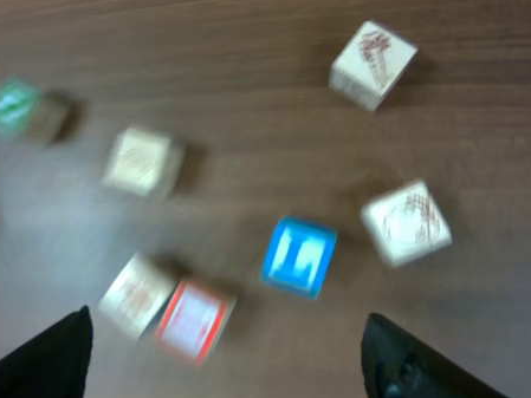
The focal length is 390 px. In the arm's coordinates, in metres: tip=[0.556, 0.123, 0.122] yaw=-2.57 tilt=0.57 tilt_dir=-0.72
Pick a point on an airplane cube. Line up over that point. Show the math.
Airplane cube: pixel (303, 243)
Going straight down, the gripper lands at: (262, 281)
Offset right in the picture: about 0.021 m
Offset up in the picture: about 0.018 m
Picture right, in the arm's axes = (cos(yaw), sin(yaw)) = (cos(-2.57), sin(-2.57)) = (-0.841, -0.541)
Picture up, in the arm's axes = (-sin(yaw), cos(yaw)) = (0.541, -0.841)
Move = offset right * picture right + offset up * picture up = 0.021 * (-0.841, -0.541) + 0.018 * (0.541, -0.841) = (-0.008, -0.026) m
Goal = tip + move = (0.556, 0.123) + (-0.008, -0.026) = (0.548, 0.097) m
Distance to move = sqrt((-0.008)^2 + (-0.026)^2) = 0.027 m
Lined up to begin with (within 0.02 m)? 0.027 >= 0.02, so no
